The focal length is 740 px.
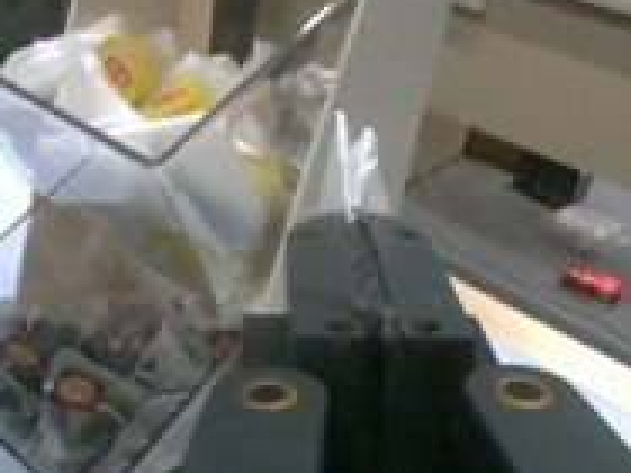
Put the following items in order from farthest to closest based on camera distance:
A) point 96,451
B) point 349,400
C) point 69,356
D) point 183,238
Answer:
point 69,356
point 96,451
point 183,238
point 349,400

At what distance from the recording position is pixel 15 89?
22.6 cm

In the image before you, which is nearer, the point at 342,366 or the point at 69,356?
the point at 342,366

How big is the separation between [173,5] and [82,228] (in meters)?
0.113

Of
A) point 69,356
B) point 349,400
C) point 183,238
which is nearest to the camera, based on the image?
point 349,400

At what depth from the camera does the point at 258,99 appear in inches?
8.85

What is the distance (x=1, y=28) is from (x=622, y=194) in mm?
2306

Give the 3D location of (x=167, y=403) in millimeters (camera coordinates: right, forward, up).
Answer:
(-63, 310, -71)

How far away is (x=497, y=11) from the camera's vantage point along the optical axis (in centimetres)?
158.8

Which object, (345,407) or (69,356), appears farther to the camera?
(69,356)

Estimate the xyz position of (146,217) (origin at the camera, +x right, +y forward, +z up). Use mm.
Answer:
(-56, 239, 6)

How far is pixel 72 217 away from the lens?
0.329 m

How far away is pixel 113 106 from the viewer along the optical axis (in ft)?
0.806

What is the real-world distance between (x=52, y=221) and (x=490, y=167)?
2133mm

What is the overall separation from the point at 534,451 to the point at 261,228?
0.666ft

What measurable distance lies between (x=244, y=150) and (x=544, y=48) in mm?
1465

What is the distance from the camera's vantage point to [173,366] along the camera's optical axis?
12.72 inches

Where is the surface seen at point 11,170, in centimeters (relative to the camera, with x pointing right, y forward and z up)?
(-24.5, 57.8, 5.3)

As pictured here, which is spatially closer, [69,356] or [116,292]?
[69,356]

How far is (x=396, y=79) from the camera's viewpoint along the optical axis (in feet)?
0.903

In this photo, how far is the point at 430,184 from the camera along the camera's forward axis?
2165 millimetres

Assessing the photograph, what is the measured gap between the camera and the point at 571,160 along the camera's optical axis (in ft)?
5.333

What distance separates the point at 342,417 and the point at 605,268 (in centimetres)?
198.2
